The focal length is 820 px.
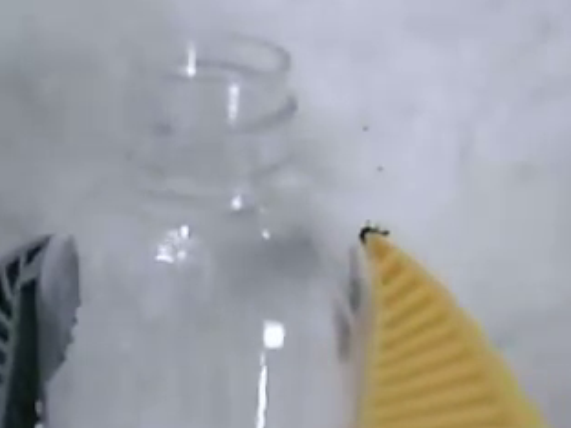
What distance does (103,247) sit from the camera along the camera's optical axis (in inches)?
5.34

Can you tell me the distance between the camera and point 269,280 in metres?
0.140

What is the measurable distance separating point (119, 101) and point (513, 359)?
0.080m

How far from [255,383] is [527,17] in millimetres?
71

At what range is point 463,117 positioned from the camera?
0.441 ft

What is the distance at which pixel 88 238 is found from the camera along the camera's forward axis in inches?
5.32

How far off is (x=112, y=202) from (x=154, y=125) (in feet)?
0.051

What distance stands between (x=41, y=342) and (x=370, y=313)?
49mm

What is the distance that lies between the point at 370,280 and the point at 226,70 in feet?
0.130

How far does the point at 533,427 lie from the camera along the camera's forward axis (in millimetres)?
108

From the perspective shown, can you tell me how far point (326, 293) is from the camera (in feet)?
0.465

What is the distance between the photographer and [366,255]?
138 millimetres

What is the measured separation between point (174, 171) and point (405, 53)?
4.1 cm

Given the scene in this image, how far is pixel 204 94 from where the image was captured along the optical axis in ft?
0.424

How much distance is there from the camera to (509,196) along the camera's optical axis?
5.52 inches

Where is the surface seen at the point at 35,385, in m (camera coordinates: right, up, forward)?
(-0.035, -0.024, 0.116)

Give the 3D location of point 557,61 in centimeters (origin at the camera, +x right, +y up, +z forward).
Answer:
(4.1, 2.4, 13.3)

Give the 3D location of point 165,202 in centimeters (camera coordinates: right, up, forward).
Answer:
(-2.0, 0.2, 13.7)
